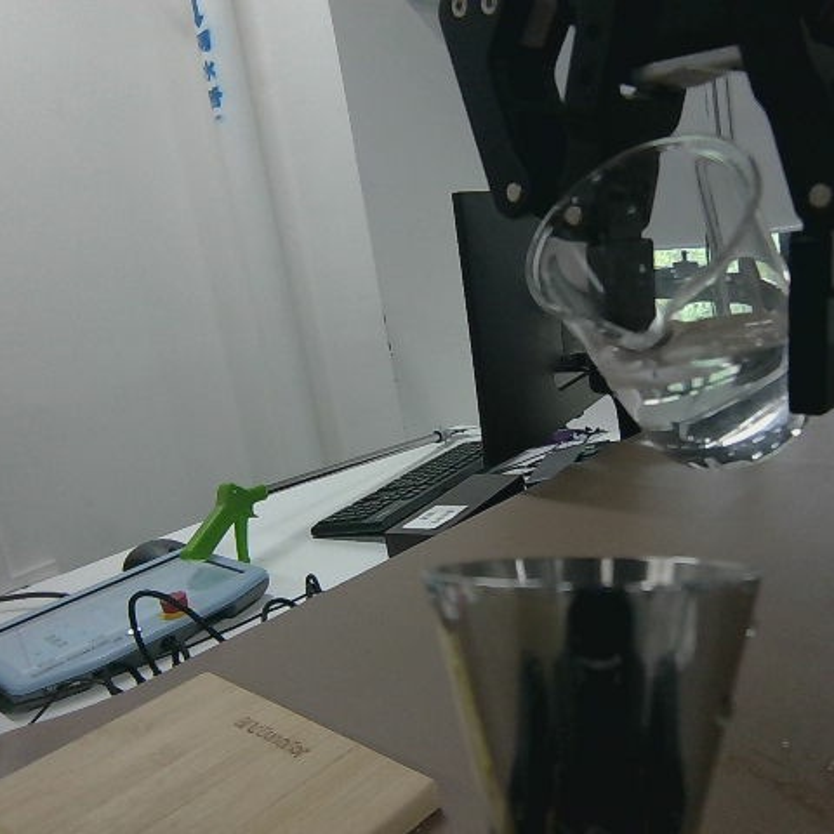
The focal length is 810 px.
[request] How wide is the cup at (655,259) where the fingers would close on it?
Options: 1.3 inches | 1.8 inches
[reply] 1.8 inches
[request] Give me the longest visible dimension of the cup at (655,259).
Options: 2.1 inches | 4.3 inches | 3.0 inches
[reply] 3.0 inches
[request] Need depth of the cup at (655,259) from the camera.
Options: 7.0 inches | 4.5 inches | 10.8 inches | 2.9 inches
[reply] 7.0 inches
